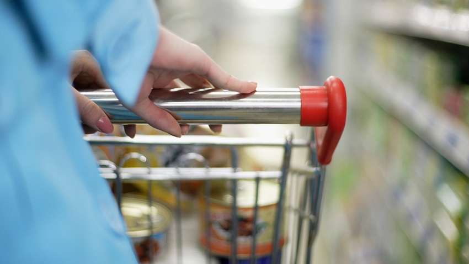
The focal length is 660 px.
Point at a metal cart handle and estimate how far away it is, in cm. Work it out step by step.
Pixel: (247, 109)
Edges: (81, 91), (344, 114)
Apparent span = √((344 − 81)² + (114 − 91)²) = 264 px
True span ≈ 23.0 cm
Depth = focal length × true span / apparent span = 660 × 23.0 / 264 = 57.5 cm
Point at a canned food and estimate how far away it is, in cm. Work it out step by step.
Pixel: (244, 217)
Edges: (204, 247), (278, 189)
Apparent span = √((278 − 204)² + (247 − 189)²) = 94 px
True span ≈ 11.4 cm
Depth = focal length × true span / apparent span = 660 × 11.4 / 94 = 80.0 cm
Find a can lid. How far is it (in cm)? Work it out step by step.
Pixel: (245, 193)
Edges: (210, 194), (279, 193)
Apparent span = √((279 − 210)² + (194 − 193)²) = 69 px
True span ≈ 9.3 cm
Depth = focal length × true span / apparent span = 660 × 9.3 / 69 = 89.0 cm
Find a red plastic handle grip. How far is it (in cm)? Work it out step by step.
Pixel: (325, 115)
Edges: (326, 79), (326, 163)
Apparent span = 163 − 79 = 84 px
True span ≈ 7.2 cm
Depth = focal length × true span / apparent span = 660 × 7.2 / 84 = 56.6 cm
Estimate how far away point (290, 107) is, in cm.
56.9
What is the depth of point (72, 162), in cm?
44.4
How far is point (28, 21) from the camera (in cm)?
40.9
